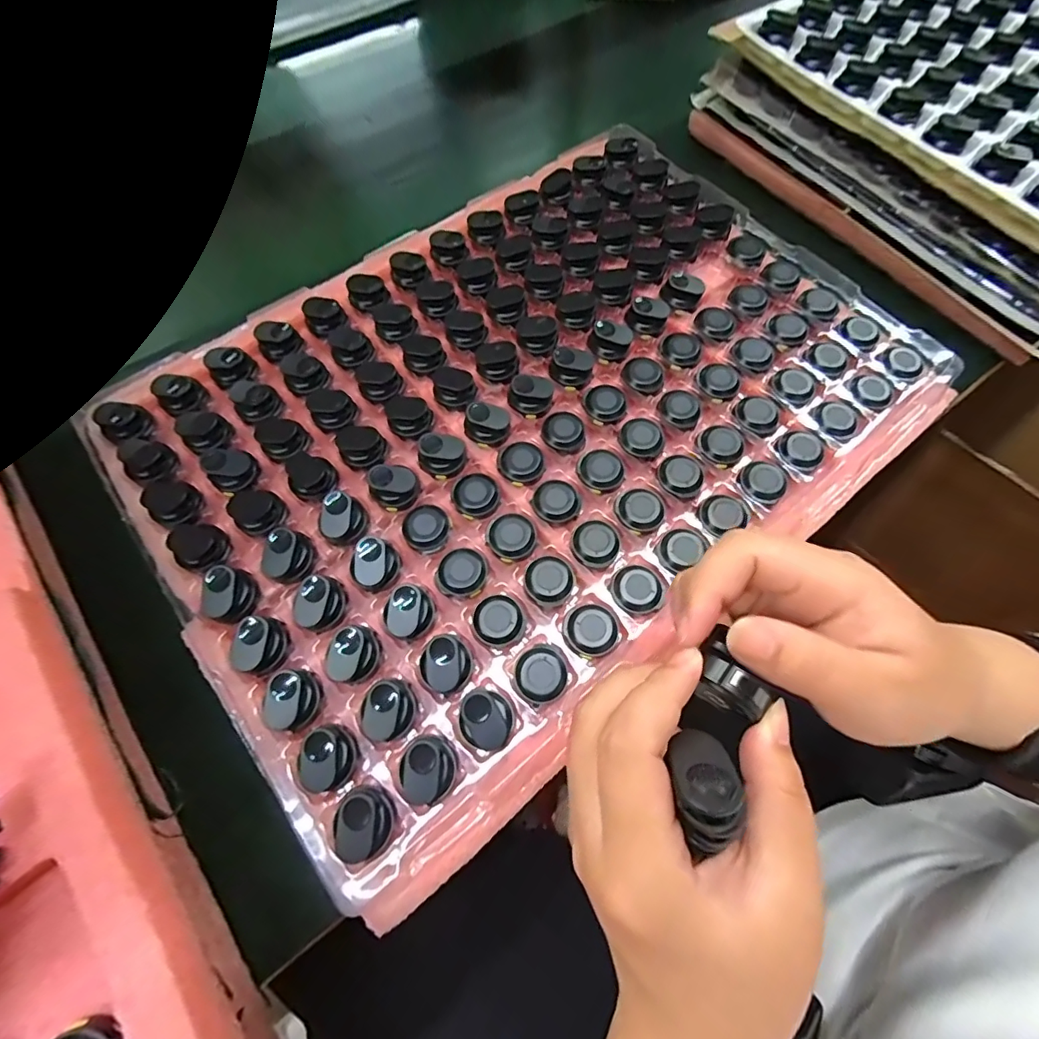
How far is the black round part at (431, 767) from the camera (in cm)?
24.5
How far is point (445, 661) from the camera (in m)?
0.26
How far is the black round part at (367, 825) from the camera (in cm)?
23.6
